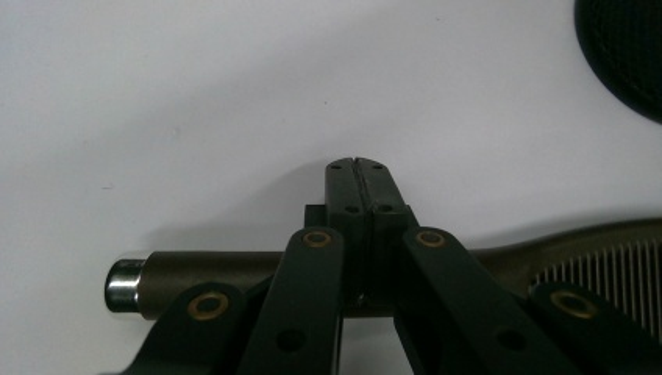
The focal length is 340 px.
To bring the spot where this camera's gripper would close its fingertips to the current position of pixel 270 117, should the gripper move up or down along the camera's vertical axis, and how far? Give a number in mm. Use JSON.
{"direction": "up", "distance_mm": 26}

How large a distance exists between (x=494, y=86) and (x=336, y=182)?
0.072 metres

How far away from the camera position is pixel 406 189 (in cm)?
11.3

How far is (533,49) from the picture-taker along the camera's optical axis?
0.123 m

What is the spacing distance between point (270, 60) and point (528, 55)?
0.093 m

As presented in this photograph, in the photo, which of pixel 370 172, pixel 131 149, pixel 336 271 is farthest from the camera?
pixel 131 149

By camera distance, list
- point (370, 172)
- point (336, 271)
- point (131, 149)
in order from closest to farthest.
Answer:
point (336, 271) → point (370, 172) → point (131, 149)

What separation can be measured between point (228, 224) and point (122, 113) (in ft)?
0.179

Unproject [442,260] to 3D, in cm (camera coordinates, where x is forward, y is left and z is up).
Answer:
(6.8, -2.2, -1.4)

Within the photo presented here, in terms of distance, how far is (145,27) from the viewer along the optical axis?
12.3cm

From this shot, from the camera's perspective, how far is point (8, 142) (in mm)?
115

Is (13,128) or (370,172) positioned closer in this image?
(370,172)

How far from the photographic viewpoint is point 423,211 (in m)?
0.112

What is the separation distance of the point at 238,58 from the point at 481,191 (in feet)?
0.317

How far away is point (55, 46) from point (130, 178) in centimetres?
5.8

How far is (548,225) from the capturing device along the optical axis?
11.2 centimetres

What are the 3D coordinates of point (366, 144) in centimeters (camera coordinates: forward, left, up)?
(11.6, -1.2, 1.5)

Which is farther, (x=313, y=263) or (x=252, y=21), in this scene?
(x=252, y=21)

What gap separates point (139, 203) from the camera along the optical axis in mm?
111

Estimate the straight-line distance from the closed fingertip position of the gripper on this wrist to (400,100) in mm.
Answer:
36

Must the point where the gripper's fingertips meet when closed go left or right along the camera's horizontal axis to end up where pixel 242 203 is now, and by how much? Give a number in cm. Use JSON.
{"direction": "left", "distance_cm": 3.9}

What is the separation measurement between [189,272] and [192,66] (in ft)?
0.246

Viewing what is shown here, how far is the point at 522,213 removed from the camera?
11.2 centimetres

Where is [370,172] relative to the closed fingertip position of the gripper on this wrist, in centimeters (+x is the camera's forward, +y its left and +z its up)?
(-1.8, -0.1, 0.6)

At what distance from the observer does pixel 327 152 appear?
0.115 m

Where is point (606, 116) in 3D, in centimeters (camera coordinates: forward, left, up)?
(11.8, -9.7, 2.5)

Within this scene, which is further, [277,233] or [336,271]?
[277,233]
